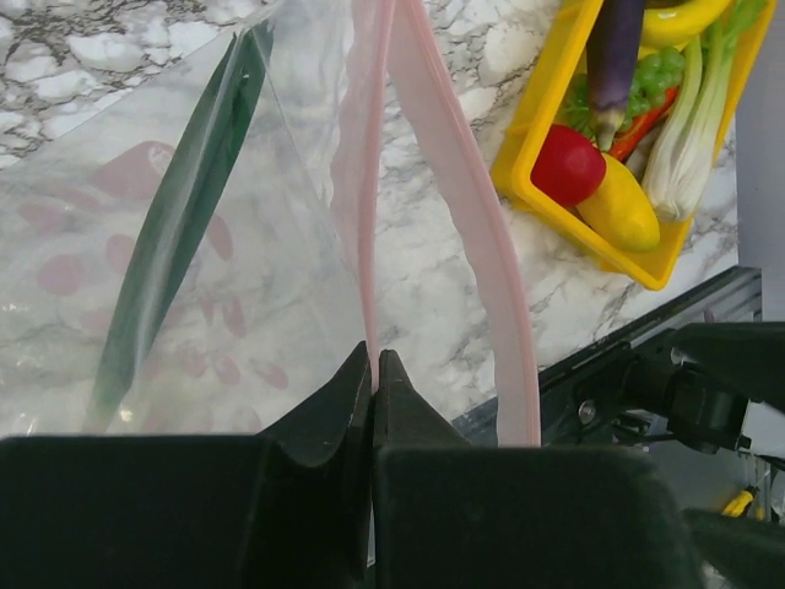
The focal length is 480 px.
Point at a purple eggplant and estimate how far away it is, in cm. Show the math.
Pixel: (615, 39)
Edge pixels: (587, 69), (632, 76)
Apparent size = √((632 − 587)² + (76 − 69)²) = 46 px
Real size ≈ 4.0 cm
Distance from the camera = focal length × real size ÷ apparent size = 480 × 4.0 ÷ 46 = 41.7 cm
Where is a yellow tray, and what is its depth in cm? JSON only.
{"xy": [650, 269], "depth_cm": 52.6}
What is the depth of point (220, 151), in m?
0.34
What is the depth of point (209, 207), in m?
0.35
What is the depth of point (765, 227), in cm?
69.0
